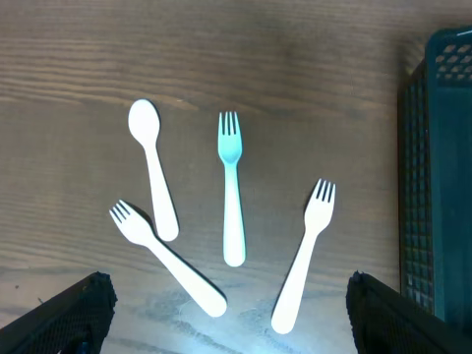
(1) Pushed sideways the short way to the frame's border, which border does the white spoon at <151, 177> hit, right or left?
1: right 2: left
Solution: 2
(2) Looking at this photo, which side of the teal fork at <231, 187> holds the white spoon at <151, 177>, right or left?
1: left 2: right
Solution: 1
